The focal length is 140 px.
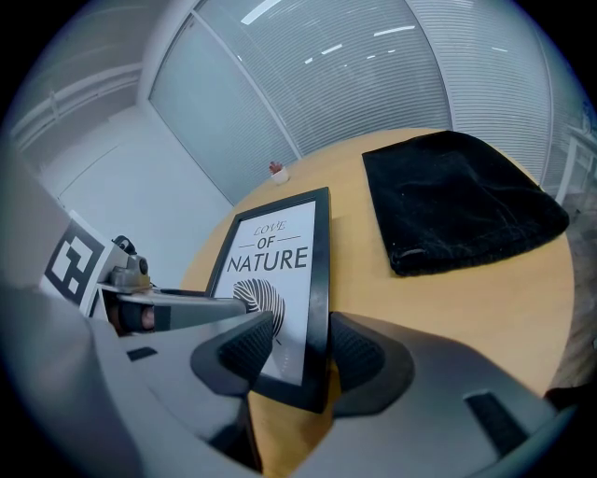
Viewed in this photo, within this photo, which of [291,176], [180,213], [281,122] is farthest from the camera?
[180,213]

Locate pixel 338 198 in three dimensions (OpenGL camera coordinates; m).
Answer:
(0.070, 0.078, -0.242)

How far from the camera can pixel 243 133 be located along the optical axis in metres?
0.981

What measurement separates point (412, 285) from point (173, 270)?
1833mm

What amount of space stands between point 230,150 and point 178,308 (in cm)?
152.9

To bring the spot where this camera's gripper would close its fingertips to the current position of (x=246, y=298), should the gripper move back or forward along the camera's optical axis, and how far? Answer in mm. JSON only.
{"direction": "forward", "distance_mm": 28}

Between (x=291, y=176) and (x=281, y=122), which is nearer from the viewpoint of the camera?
(x=291, y=176)

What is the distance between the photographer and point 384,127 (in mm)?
673

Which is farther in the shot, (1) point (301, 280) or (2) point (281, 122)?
(2) point (281, 122)

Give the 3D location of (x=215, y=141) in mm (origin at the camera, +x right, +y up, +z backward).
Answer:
(-833, 996, -1103)

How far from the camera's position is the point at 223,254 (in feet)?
0.555

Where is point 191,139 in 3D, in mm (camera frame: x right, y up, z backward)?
(-1192, 1136, -1133)

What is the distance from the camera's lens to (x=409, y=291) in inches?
3.63

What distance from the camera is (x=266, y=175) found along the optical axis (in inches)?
49.49

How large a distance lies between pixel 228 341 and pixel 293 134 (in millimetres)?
1199

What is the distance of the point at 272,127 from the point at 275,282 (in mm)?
1196

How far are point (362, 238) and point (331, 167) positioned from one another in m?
0.318

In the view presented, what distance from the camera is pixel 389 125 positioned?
0.653 meters

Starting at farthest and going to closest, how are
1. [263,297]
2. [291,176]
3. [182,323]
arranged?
[291,176]
[263,297]
[182,323]

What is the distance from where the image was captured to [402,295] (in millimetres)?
94

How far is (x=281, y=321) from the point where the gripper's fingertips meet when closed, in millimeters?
20

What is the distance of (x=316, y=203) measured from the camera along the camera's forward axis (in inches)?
5.88

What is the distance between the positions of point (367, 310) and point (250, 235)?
14.9 cm

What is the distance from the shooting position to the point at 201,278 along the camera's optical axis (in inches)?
12.55

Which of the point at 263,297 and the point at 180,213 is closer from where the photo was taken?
the point at 263,297

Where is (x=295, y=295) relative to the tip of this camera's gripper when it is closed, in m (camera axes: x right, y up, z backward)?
(0.004, 0.006, -0.013)

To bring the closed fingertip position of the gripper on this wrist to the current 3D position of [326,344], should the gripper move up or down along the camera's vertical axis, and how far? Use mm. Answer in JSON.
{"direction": "down", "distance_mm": 25}
